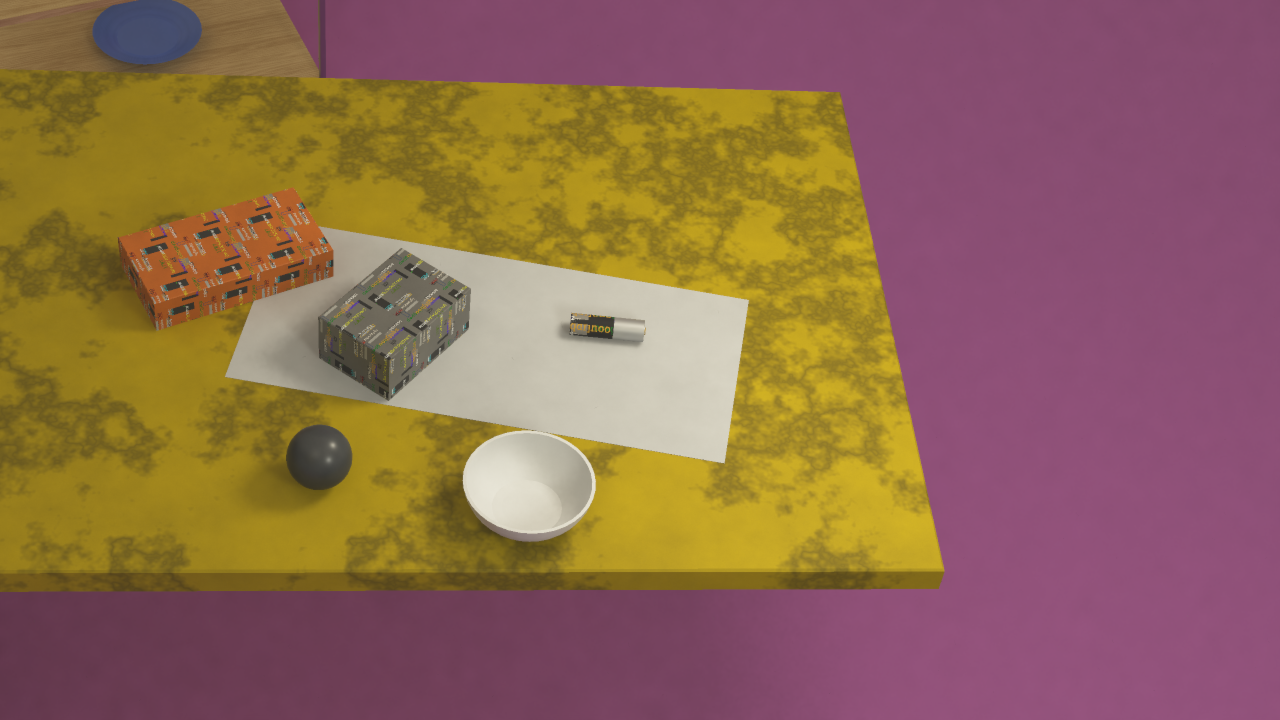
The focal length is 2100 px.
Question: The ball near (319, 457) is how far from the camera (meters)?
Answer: Looks like 1.78 m.

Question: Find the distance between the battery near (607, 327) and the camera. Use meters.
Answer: I'd estimate 1.96 m.

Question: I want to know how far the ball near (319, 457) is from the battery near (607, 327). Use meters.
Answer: Just about 0.32 m.

